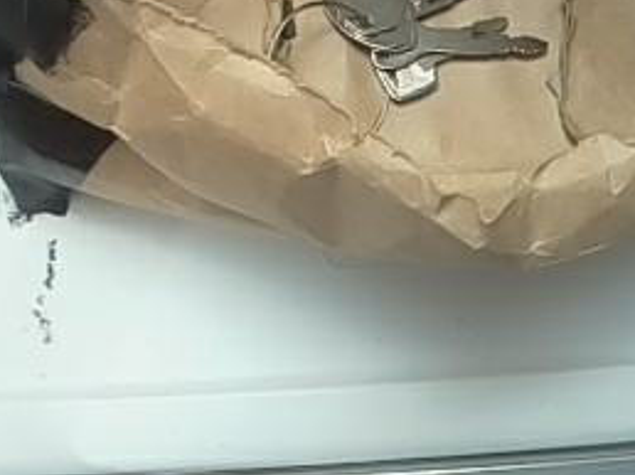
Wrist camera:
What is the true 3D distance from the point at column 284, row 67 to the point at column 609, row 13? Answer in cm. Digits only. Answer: 11.7
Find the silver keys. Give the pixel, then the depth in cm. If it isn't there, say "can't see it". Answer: column 407, row 13, 28.8 cm
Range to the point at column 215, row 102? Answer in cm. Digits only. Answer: 16.2
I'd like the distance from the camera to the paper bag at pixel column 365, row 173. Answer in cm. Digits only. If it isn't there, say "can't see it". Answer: 16.1
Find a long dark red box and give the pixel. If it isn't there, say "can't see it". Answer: can't see it
